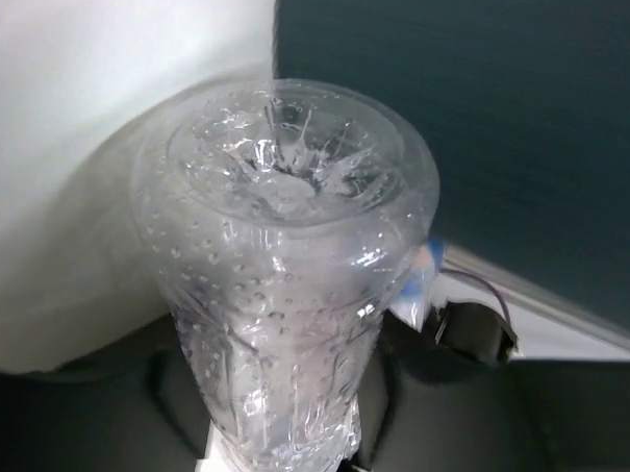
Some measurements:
Operator: Where along the depth axis is the surface at (145, 163), counting from the camera? Give it in mm.
Robot: about 94 millimetres
Operator: Where along the depth axis is the surface at (248, 118), counting from the camera? Give it in mm.
Robot: about 112 millimetres
Operator: Where along the depth axis is the surface at (530, 54), counting from the camera? Give it in mm.
Robot: about 90 millimetres
Operator: Where along the depth axis is the surface at (213, 189), counting from the camera? Give it in mm.
Robot: about 103 millimetres
Operator: Where along the depth axis is the surface at (158, 255), counting from the camera? Give it in mm.
Robot: about 100 millimetres
Operator: Where along the depth axis is the surface at (122, 212), counting from the camera? Give it in mm.
Robot: about 93 millimetres
Operator: Under 280 millimetres from the camera, the surface at (143, 305)?
Robot: yep
